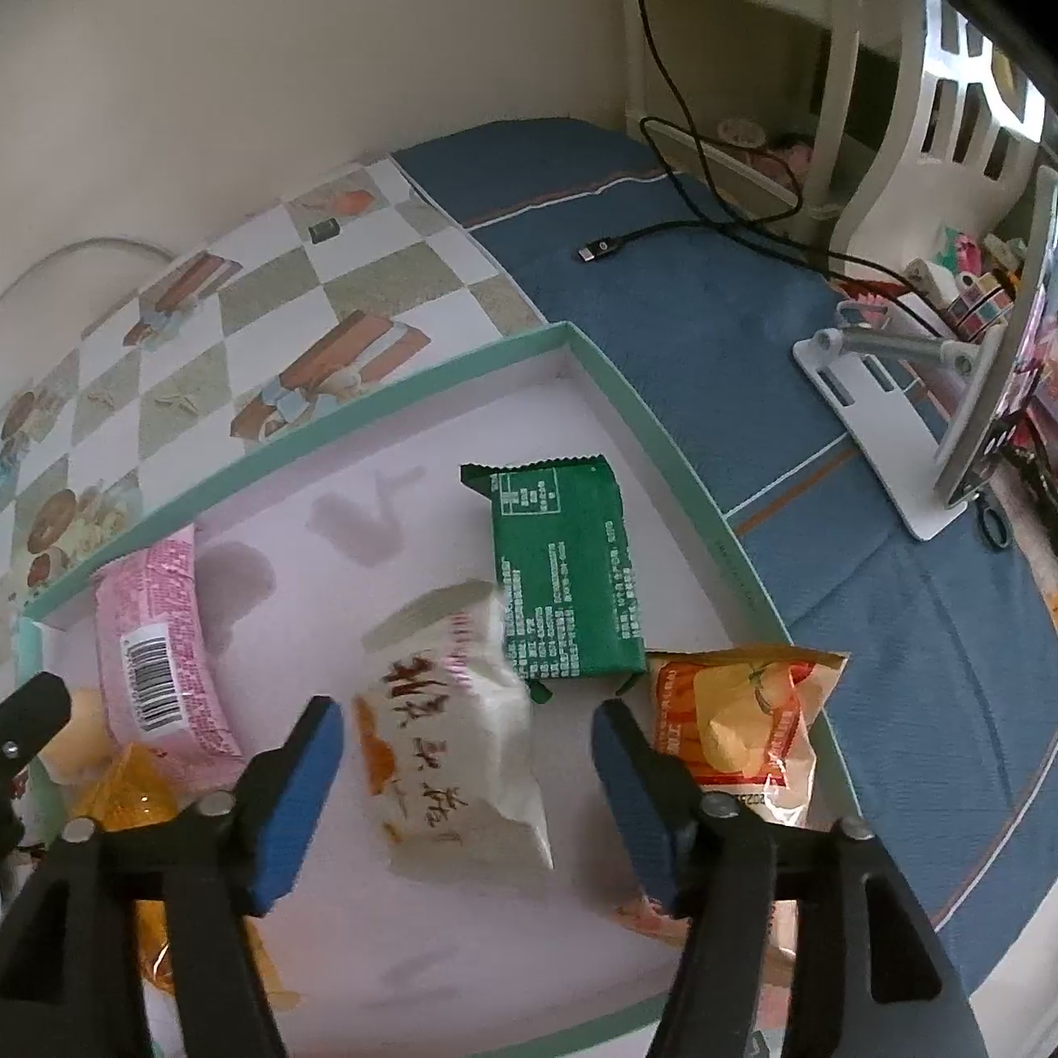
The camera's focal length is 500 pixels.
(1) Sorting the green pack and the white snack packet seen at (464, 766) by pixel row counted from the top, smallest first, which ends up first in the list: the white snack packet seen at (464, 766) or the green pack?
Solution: The green pack
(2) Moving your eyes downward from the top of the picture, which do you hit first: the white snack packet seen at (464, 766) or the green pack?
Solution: The green pack
